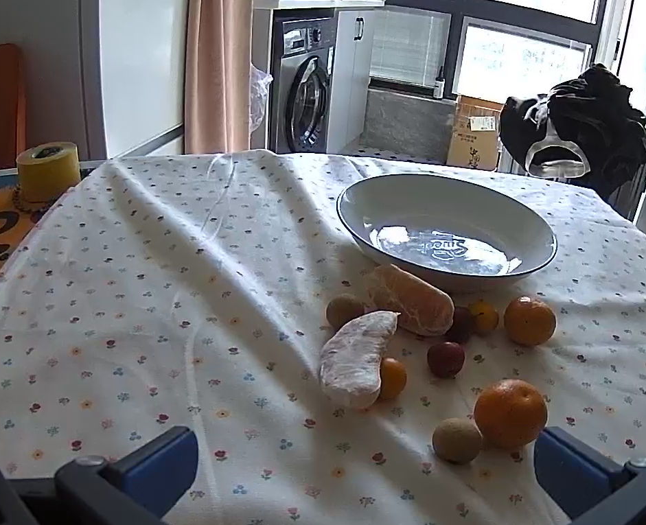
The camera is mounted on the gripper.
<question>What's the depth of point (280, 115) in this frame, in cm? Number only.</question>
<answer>188.1</answer>
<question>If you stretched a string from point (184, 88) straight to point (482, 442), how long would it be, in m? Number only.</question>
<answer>1.261</answer>
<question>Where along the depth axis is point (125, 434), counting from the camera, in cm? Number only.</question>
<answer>27.1</answer>
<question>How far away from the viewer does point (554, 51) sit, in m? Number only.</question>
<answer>2.562</answer>
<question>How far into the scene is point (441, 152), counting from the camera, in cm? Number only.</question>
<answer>291.2</answer>
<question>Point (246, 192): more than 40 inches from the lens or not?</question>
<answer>No.</answer>
